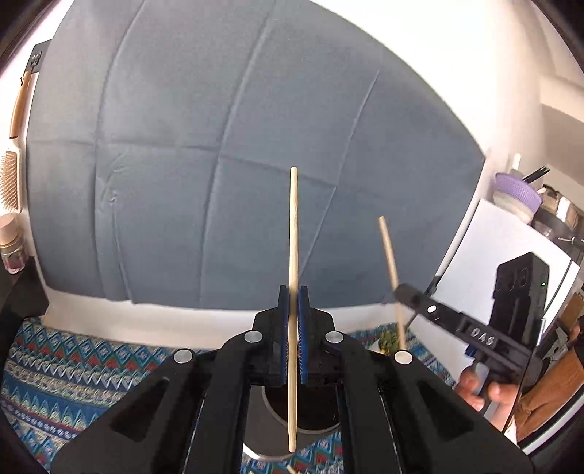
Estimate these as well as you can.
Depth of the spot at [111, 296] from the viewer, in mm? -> 336 millimetres
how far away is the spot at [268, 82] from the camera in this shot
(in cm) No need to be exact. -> 27 centimetres
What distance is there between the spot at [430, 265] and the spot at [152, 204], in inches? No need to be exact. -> 32 inches
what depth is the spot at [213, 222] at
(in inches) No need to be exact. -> 14 inches
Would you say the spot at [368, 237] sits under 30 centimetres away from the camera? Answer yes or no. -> no
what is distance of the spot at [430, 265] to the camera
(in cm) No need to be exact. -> 68 centimetres
